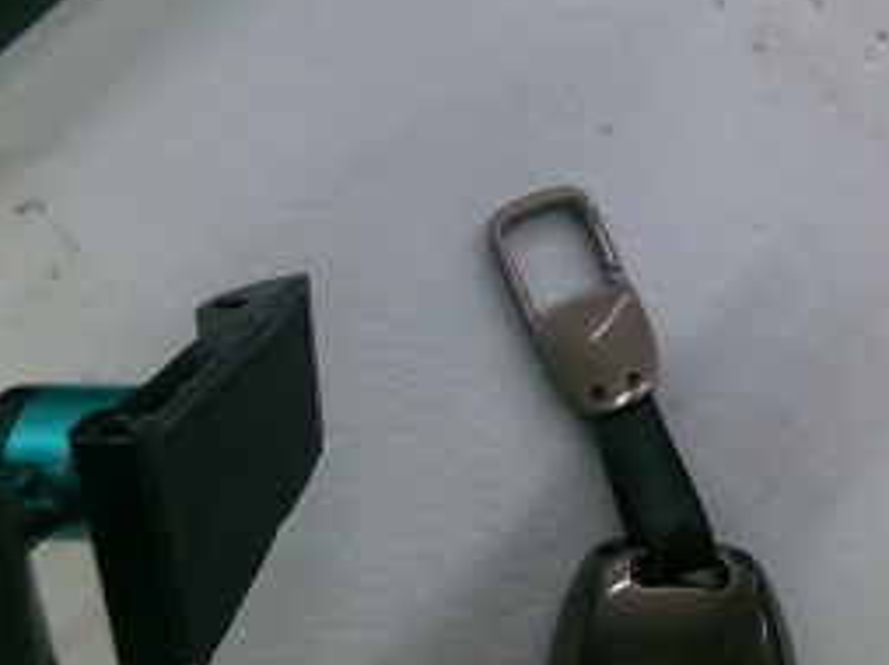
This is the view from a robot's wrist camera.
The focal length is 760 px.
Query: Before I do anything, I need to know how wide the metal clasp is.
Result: approx. 2.0 cm
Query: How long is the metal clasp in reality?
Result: approx. 4.2 cm
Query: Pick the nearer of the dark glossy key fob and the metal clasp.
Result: the dark glossy key fob
